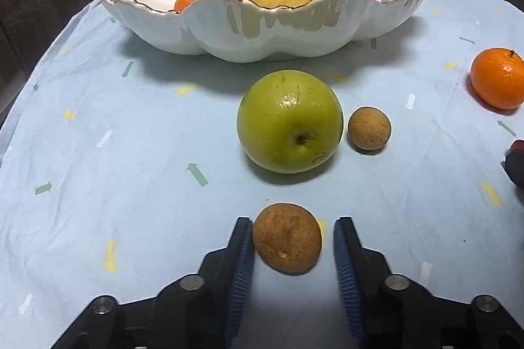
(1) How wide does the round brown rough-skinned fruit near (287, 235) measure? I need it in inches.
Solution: 1.0 inches
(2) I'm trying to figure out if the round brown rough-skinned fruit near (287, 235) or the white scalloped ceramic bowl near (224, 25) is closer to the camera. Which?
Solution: the round brown rough-skinned fruit
